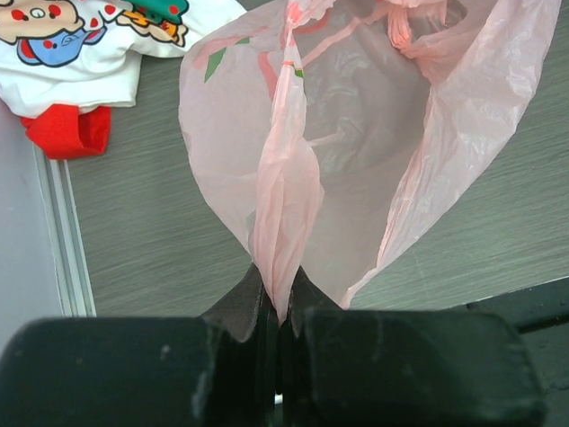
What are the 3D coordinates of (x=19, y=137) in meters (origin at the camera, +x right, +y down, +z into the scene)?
(-0.342, -0.099, 0.451)

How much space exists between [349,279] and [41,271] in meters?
0.37

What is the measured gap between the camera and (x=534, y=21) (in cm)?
26.4

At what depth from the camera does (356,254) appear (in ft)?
1.25

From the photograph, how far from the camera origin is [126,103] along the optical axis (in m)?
0.42

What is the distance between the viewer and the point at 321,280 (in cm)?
37.5

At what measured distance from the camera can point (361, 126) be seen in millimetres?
389

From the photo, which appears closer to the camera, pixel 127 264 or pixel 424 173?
pixel 424 173

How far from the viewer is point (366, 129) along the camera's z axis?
0.39 meters

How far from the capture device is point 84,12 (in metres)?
0.39

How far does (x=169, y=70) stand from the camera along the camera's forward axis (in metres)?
0.43

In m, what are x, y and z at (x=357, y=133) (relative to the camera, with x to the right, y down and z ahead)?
(0.080, -0.088, 0.389)

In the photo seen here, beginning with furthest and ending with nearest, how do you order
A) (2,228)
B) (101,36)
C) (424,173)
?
1. (2,228)
2. (101,36)
3. (424,173)

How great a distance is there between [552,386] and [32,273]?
58.2cm

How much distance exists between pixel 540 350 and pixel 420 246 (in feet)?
0.52

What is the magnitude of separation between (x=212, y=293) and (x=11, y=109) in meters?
0.34

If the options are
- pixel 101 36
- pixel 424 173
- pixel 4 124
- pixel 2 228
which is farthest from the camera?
pixel 4 124

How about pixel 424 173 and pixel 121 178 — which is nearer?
pixel 424 173

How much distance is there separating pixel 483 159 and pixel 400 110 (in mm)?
156

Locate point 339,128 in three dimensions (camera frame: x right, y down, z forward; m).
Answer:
(0.060, -0.093, 0.388)

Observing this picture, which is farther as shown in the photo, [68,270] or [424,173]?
[68,270]

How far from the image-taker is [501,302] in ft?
1.21

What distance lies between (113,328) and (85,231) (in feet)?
1.44
